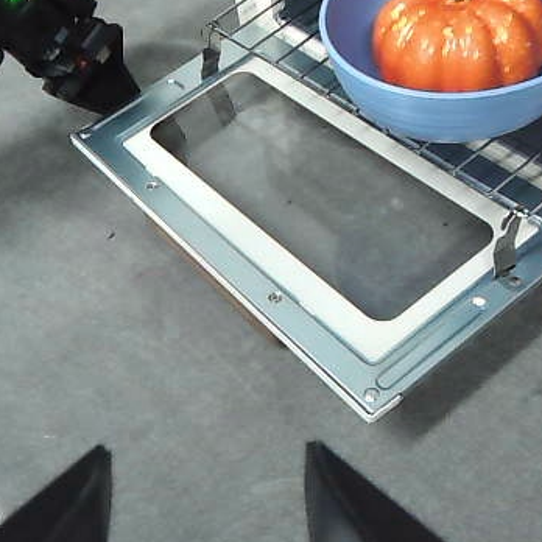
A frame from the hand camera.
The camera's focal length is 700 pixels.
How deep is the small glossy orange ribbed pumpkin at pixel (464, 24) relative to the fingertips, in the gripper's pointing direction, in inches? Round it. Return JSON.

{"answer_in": 9}

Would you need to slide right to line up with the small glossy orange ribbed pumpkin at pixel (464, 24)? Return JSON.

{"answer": true}

